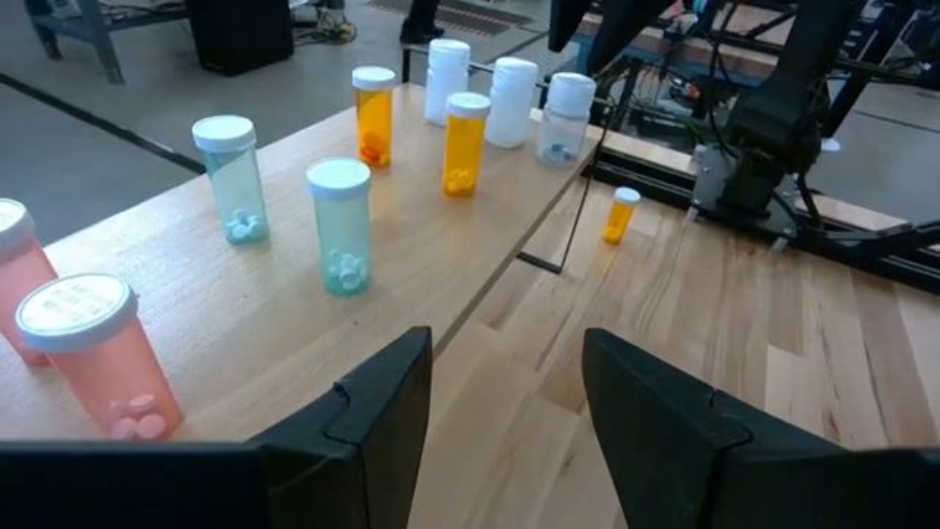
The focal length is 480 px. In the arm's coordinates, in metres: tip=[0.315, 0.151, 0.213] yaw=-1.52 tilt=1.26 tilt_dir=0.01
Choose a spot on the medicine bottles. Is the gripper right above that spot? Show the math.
Medicine bottles: pixel (338, 222)
Where the gripper would land: below the picture
Error right in the picture ≈ -0.064 m
Error up in the picture ≈ 0.099 m
Picture right, in the arm's axes = (cos(yaw), sin(yaw)) = (cos(-1.52), sin(-1.52)) = (0.051, -0.999)
Picture up, in the arm's axes = (-sin(yaw), cos(yaw)) = (0.999, 0.051)
Move = error right × picture right + error up × picture up = -0.064 × (0.051, -0.999) + 0.099 × (0.999, 0.051) = (0.096, 0.069) m
New position = tip + move = (0.315, 0.151) + (0.096, 0.069) = (0.411, 0.220) m
Length of the move = √(0.096² + 0.069²) = 0.118 m
Lined up (within 0.02 m)? 0.118 ≥ 0.02, so no
